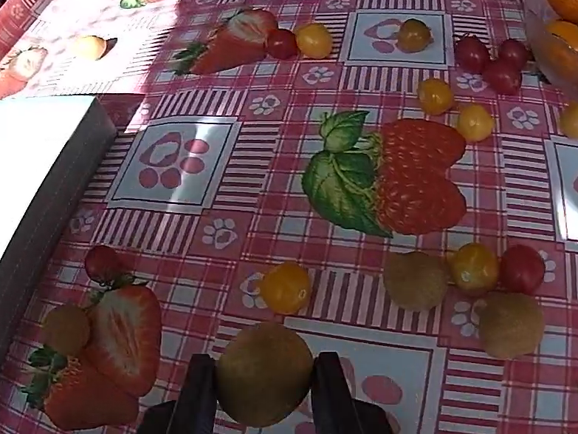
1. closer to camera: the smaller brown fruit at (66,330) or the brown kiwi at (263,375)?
The brown kiwi.
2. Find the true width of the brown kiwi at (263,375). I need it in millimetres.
28mm.
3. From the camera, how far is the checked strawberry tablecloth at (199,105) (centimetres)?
28.7cm.
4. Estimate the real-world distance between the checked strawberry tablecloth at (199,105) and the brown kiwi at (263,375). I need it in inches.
8.7in.
